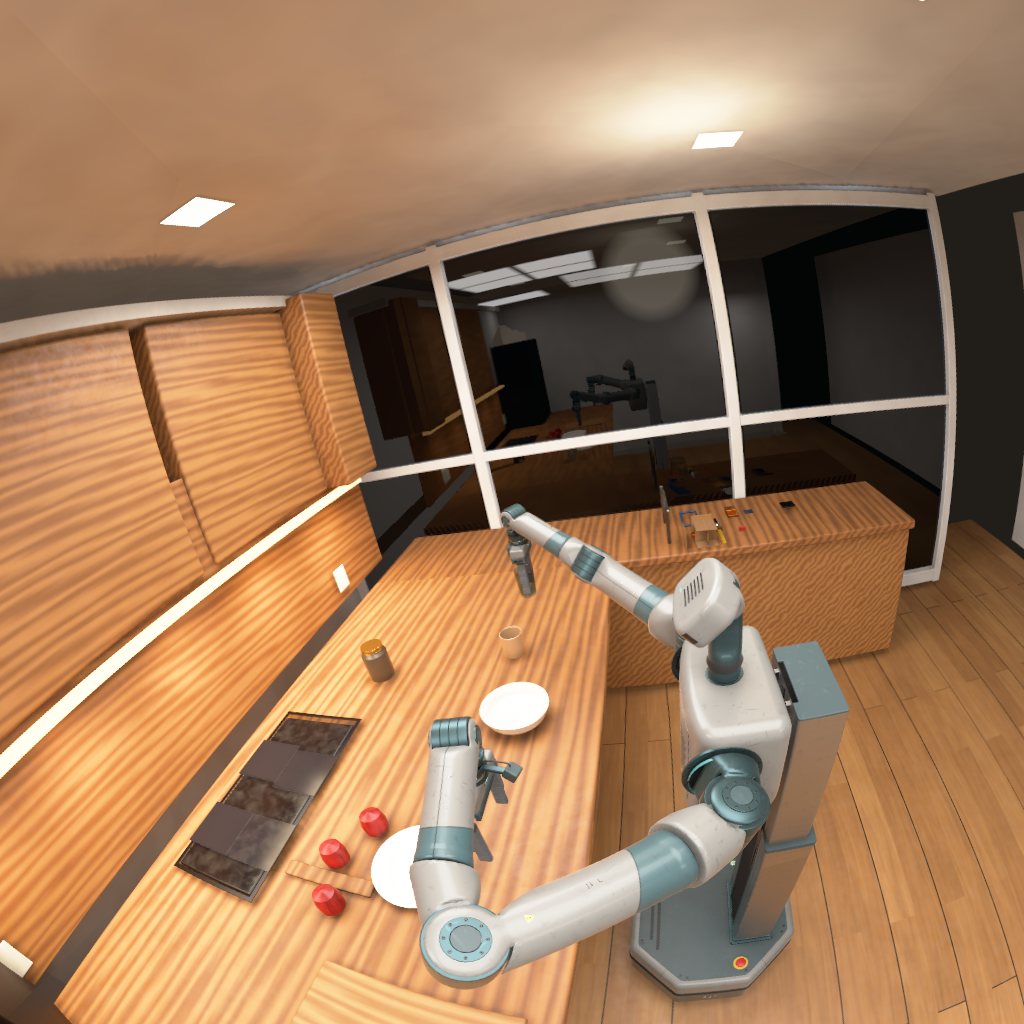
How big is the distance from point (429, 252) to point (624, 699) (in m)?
2.825

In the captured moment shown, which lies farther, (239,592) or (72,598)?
(239,592)

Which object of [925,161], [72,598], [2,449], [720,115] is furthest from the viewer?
[925,161]

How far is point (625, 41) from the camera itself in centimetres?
74.4

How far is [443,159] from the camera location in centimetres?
136.7

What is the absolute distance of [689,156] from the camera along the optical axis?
1.619 meters

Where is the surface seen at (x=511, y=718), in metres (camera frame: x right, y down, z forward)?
(-0.002, 0.657, 1.472)

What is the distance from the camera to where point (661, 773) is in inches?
81.56

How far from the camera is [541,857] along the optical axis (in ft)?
3.203

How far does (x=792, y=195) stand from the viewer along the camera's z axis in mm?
2029

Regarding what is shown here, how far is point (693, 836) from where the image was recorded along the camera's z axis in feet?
1.700

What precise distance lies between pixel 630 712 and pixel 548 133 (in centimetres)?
272.4

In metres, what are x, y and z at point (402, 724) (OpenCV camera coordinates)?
(-0.373, 0.724, 1.541)

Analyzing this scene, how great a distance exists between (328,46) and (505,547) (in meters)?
2.464

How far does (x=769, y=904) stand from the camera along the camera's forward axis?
0.901 meters

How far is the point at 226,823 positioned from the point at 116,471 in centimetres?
116.6

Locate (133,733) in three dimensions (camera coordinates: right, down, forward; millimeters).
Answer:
(-1211, 709, 1133)

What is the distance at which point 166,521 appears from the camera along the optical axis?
4.655 ft

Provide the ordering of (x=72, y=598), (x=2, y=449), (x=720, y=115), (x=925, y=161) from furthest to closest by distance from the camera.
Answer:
(x=925, y=161) > (x=720, y=115) > (x=72, y=598) > (x=2, y=449)

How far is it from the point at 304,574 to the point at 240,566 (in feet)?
1.728

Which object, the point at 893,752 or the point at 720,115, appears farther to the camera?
the point at 893,752

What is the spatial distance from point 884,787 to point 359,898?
2.169 metres

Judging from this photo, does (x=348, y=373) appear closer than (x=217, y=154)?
No
